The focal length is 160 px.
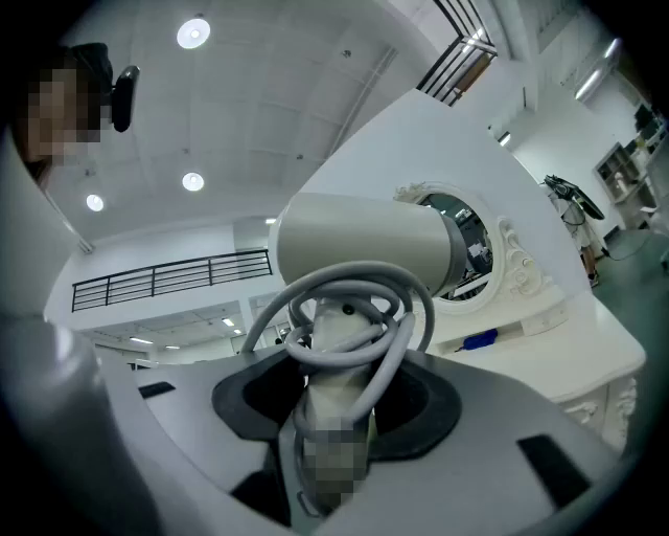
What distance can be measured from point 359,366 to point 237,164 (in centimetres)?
532.1

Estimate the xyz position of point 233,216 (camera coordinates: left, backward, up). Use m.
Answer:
(3.293, -4.399, 1.645)

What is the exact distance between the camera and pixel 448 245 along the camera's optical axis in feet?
0.32

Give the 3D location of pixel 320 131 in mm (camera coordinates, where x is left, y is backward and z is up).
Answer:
(474, -3778, 4002)

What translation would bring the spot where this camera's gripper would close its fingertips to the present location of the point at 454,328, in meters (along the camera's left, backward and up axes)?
(-0.578, -0.527, -0.241)

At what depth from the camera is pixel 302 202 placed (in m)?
0.10

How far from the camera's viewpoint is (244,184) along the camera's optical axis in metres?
4.02

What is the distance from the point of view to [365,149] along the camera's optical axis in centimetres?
97.1

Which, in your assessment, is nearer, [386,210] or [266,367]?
[266,367]

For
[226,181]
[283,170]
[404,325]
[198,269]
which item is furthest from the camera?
[283,170]

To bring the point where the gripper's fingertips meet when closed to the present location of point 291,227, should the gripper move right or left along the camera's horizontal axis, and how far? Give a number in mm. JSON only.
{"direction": "left", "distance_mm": 22}

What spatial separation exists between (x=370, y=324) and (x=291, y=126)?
206.57 inches

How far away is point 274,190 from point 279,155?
3.702 ft

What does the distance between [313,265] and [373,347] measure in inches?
2.37

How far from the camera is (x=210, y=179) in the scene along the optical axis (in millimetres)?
3360

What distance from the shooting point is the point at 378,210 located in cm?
10.1

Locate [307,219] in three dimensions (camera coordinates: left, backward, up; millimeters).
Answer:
(19, -99, 31)

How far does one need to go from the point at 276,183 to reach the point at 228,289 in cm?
350.9

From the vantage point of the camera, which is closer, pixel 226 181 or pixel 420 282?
pixel 420 282

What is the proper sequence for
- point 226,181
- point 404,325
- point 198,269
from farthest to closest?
point 226,181 → point 198,269 → point 404,325

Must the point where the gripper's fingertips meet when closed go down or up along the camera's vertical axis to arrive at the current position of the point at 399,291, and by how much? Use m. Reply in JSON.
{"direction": "up", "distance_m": 0.038}

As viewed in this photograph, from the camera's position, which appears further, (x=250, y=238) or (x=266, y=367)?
(x=250, y=238)

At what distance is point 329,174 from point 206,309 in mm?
3830

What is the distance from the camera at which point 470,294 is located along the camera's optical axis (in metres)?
0.60

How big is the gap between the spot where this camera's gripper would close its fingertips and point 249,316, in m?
3.80

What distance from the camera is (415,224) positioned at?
3.90 inches

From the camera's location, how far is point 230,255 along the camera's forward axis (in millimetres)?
3621
